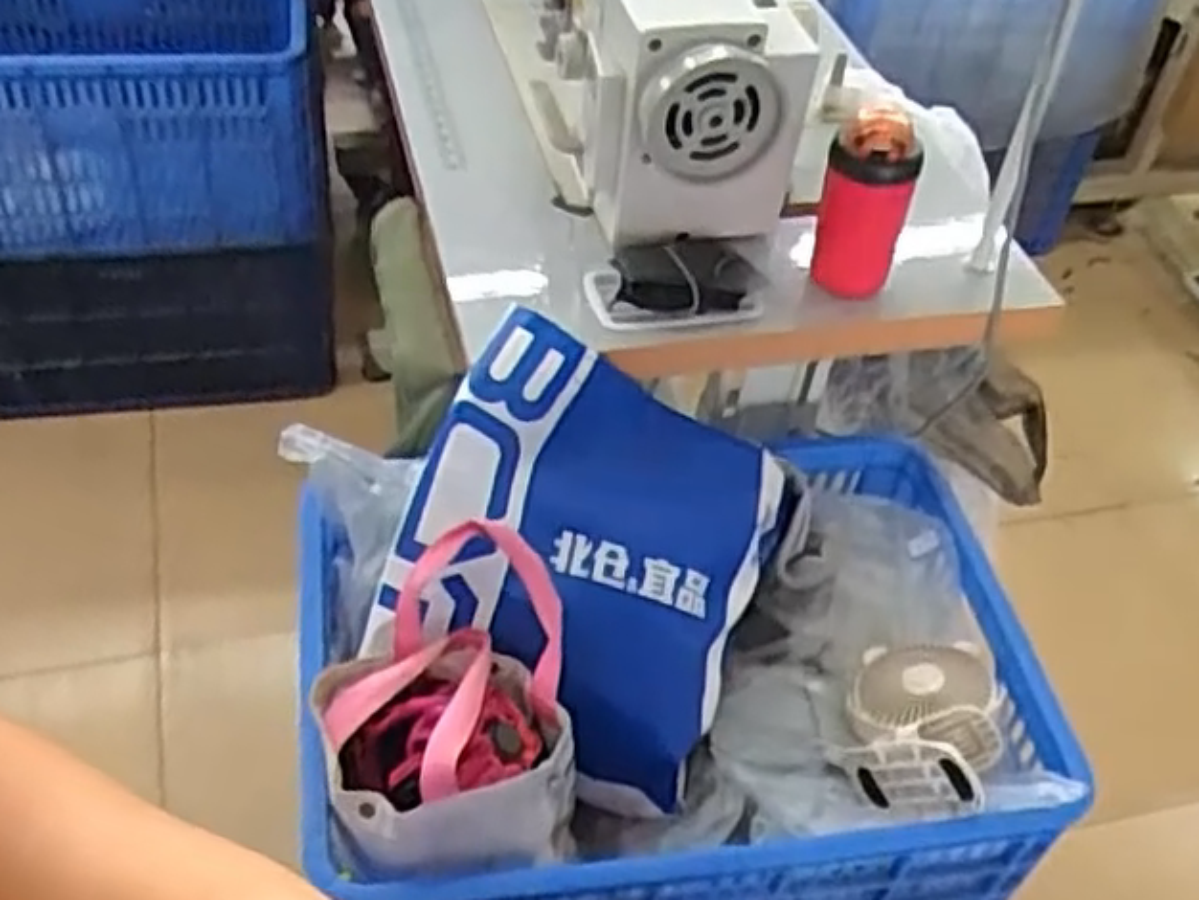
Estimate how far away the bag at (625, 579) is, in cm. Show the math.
Opposite edges: (760, 447), (583, 799)
Real span ≈ 31.1 cm
Span in pixels = √((760 - 583)² + (799 - 447)²) = 394 px
Focal length ≈ 1230 px
Depth = focal length × real span / span in pixels = 1230 × 31.1 / 394 = 97.1 cm
